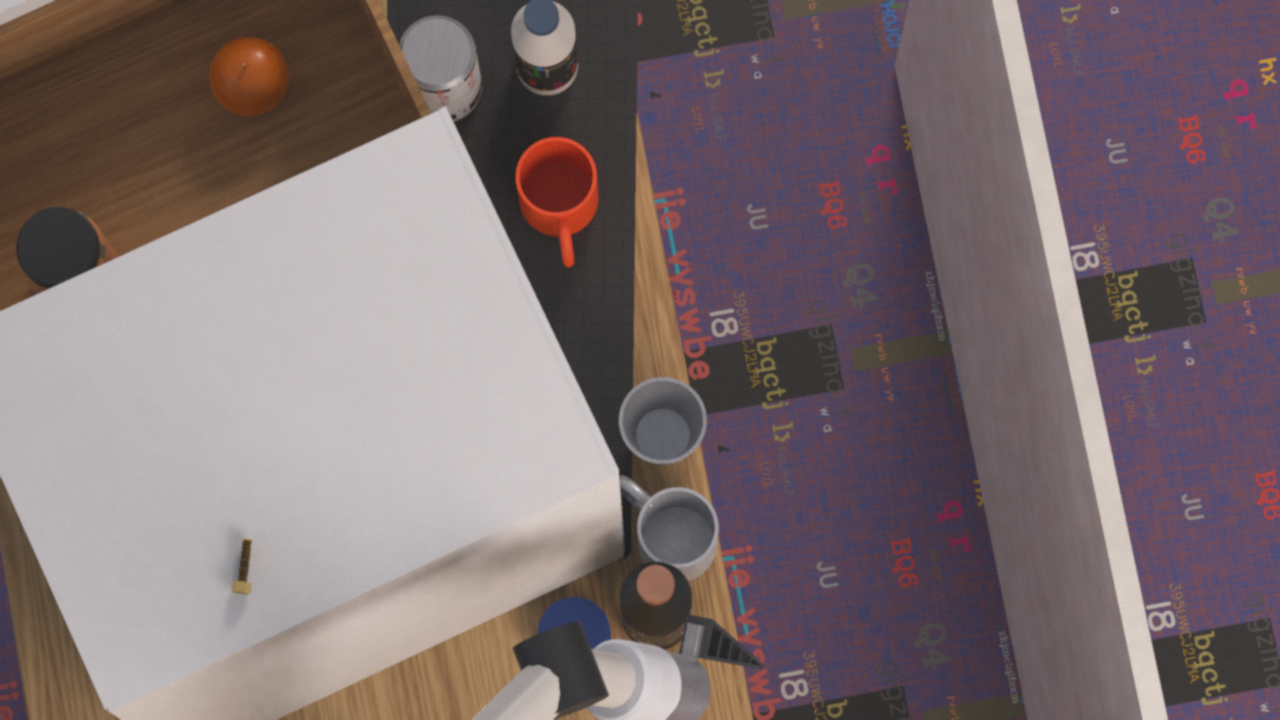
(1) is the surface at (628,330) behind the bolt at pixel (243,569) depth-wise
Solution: yes
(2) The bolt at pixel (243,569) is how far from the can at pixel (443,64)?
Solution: 0.61 m
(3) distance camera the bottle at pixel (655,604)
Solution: 3.09 m
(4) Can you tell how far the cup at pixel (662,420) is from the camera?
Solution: 3.34 m
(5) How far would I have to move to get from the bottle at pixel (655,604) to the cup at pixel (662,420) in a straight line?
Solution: 0.28 m
